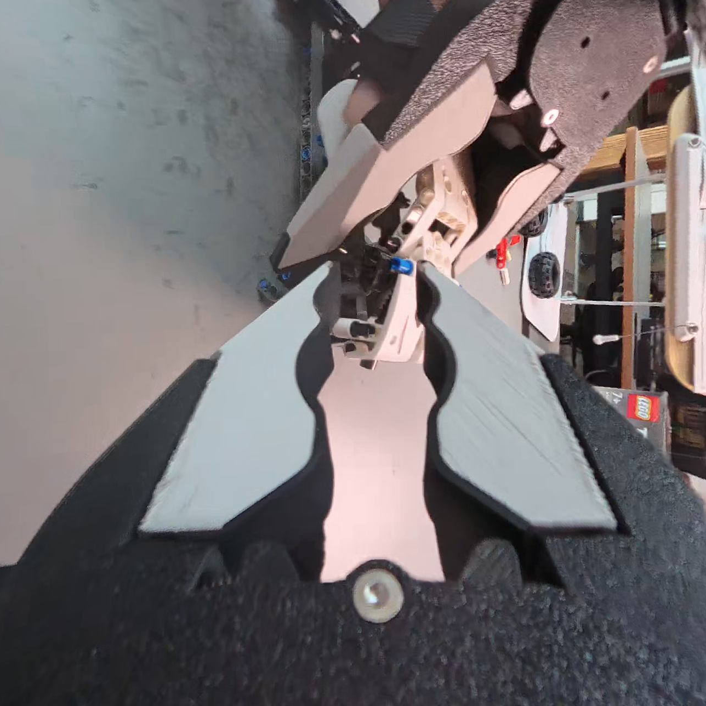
How far back from the lens is the spot at pixel (549,57) (centimetres)?
about 12.7 centimeters

Which is the far one, the spot at pixel (3,117) or the spot at pixel (575,410)?
the spot at pixel (3,117)

Next: depth of the spot at pixel (195,309) minus depth of the spot at pixel (268,353). (Unit: centimetres)
about 8.7 centimeters

